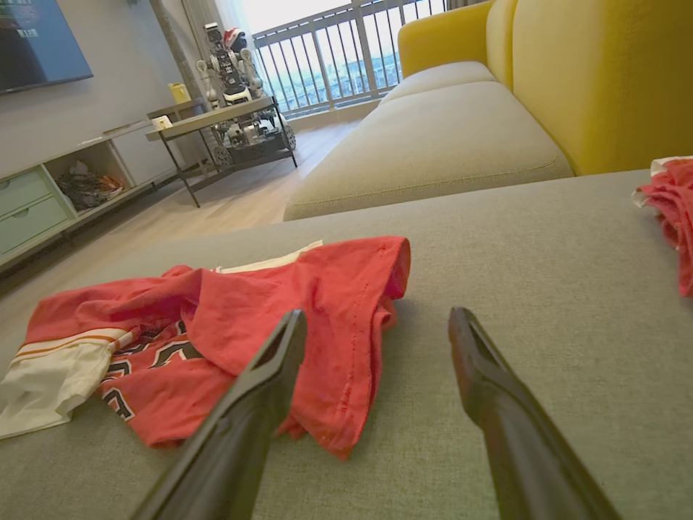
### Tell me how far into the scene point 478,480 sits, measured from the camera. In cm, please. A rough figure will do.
15 cm.

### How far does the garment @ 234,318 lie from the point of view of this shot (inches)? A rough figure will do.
9 in.

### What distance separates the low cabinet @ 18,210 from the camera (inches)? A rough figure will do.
73 in.

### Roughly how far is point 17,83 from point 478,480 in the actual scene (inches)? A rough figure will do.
118 in.

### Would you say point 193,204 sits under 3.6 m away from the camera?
Yes.

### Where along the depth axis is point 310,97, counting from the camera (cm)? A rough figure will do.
405 cm.

